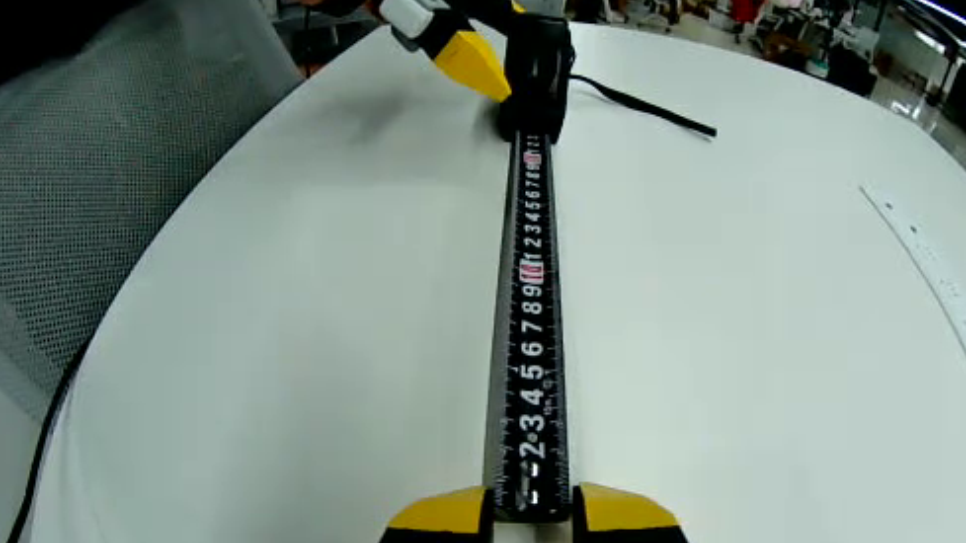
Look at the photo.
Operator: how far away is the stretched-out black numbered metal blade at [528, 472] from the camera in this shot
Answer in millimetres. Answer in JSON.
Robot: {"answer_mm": 121}
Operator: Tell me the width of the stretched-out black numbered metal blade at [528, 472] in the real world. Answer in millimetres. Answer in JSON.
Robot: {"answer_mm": 25}
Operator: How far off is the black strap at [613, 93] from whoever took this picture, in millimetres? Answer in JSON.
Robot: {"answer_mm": 350}
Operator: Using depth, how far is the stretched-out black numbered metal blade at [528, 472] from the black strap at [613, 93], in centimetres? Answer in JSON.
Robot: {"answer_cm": 33.7}
